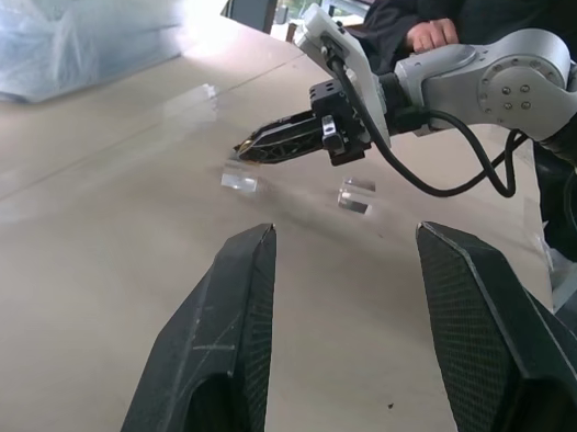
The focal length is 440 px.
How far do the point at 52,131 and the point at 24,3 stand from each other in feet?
0.300

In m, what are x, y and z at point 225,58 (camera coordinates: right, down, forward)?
(-0.080, -0.195, 0.543)

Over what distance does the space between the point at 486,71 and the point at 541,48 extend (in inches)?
1.27

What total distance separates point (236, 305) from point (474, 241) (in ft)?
0.154

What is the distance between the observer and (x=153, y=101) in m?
0.413

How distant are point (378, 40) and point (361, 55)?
803 millimetres

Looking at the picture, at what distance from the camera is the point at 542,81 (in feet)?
0.836

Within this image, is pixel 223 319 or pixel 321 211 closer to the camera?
pixel 223 319

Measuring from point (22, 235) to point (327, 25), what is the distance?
0.685 ft

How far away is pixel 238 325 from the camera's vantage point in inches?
2.55

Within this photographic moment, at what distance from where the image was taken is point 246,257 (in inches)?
3.12

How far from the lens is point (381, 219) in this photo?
344mm

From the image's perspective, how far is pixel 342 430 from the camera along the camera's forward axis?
0.199 m

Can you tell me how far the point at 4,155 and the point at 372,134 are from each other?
24.8 centimetres

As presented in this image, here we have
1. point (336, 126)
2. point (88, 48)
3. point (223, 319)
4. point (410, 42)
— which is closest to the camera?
point (223, 319)

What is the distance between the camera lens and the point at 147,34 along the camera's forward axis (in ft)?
1.451

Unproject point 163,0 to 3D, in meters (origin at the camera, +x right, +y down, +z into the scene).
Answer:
(-0.128, -0.220, 0.446)

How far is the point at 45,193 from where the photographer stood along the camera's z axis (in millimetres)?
282

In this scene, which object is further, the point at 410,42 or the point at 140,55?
the point at 410,42

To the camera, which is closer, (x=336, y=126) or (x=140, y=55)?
(x=336, y=126)

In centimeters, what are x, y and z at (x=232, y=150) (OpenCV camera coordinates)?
(-4.9, -5.5, 37.4)

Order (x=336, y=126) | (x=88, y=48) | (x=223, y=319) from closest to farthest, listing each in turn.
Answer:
(x=223, y=319) → (x=336, y=126) → (x=88, y=48)

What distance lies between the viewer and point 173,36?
1.592ft
